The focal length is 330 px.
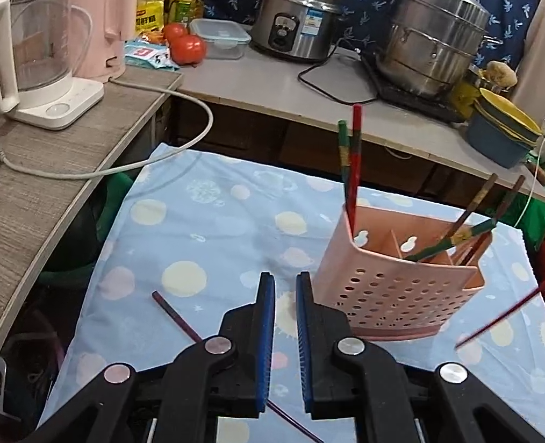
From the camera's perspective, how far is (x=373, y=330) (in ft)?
1.155

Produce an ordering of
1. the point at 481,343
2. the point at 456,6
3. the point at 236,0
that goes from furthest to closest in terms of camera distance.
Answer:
the point at 236,0, the point at 456,6, the point at 481,343

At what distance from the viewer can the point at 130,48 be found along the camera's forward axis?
642 mm

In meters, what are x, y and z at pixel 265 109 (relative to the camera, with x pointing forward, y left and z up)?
(0.644, 0.015, 0.225)

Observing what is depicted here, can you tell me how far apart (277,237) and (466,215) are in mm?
245

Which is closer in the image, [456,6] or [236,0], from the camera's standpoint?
[456,6]

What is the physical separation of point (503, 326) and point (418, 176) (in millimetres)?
556

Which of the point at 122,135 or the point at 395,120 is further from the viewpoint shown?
the point at 395,120

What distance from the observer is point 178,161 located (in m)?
0.514

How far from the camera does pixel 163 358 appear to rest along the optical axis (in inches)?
11.92

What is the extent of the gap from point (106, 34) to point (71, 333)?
51.0cm

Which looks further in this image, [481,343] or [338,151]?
[338,151]

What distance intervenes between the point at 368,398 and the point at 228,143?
830 millimetres

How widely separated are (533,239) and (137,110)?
1.201 metres

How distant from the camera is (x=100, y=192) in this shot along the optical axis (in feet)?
2.146

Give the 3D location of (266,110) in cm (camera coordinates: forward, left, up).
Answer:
(64.4, 1.3, 22.4)

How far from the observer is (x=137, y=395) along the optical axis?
0.069 m

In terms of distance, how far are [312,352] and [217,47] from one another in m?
0.822

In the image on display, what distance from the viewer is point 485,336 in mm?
384

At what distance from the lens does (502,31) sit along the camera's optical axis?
82.8cm

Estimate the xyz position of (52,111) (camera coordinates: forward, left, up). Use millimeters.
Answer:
(398, 335, 158)

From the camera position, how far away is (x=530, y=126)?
2.390 ft

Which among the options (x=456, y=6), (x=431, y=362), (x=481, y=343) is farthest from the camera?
(x=456, y=6)
